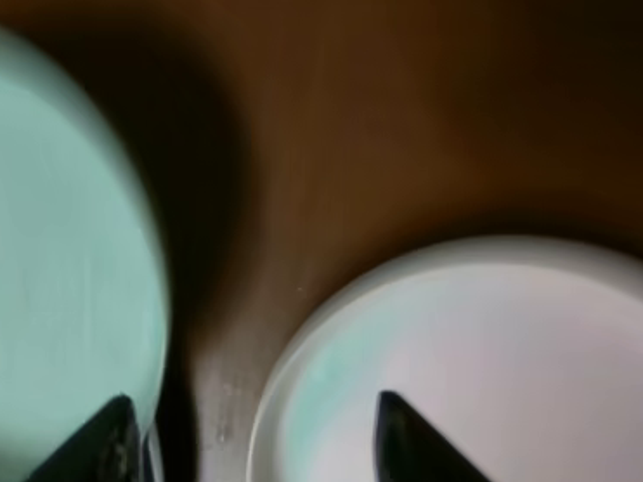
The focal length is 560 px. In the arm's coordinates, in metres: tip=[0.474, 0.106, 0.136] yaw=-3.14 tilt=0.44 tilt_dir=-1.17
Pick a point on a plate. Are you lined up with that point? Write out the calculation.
Plate: pixel (600, 390)
Spot straight below the gripper: (307, 314)
Offset right in the picture: about 0.108 m
Offset up in the picture: about -0.025 m
Picture right, in the arm's axes = (cos(yaw), sin(yaw)) = (cos(-3.14), sin(-3.14)) = (-1.000, -0.002)
Picture up, in the arm's axes = (-sin(yaw), cos(yaw)) = (0.002, -1.000)
Move = offset right * picture right + offset up * picture up = 0.108 * (-1.000, -0.002) + (-0.025) * (0.002, -1.000) = (-0.108, 0.025) m
Goal = tip + move = (0.474, 0.106) + (-0.108, 0.025) = (0.366, 0.131) m
Distance to move = sqrt((-0.108)^2 + 0.025^2) = 0.111 m
Lined up (within 0.02 m)? 0.111 >= 0.02, so no
